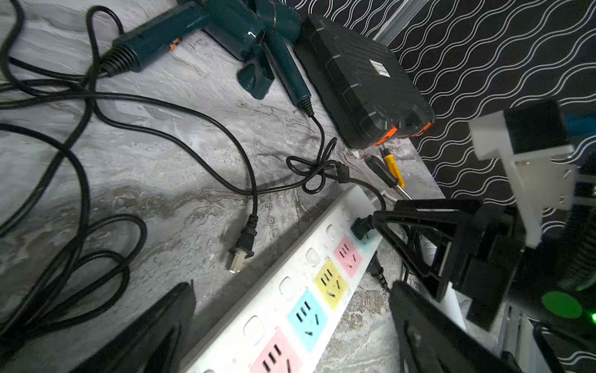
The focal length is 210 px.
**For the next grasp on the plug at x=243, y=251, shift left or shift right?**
Left, I think.

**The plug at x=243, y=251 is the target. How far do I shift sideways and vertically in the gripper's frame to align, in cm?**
Aligning the claw with the plug at x=243, y=251 in gripper coordinates takes 4.6 cm to the left and 5.5 cm down.

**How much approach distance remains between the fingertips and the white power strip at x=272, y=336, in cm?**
3.2 cm ahead.

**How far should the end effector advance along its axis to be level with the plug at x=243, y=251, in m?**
About 0.079 m, forward only.

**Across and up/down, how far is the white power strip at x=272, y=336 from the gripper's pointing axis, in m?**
It's 0.017 m to the left and 0.093 m down.

